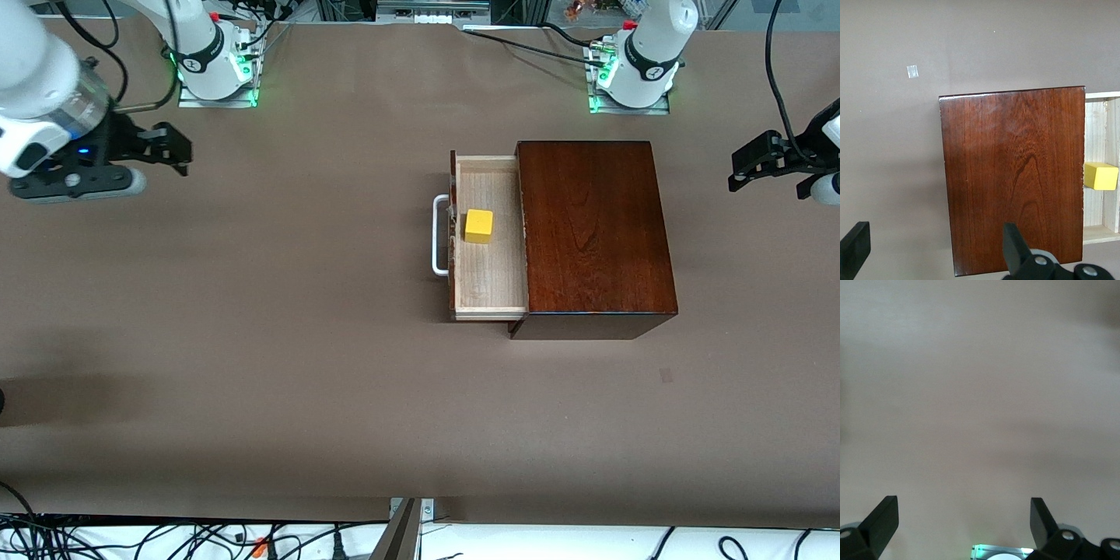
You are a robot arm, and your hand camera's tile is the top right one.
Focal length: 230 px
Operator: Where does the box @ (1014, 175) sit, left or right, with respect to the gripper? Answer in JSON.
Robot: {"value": "right"}
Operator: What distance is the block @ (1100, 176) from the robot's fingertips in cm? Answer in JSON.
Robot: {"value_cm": 43.2}
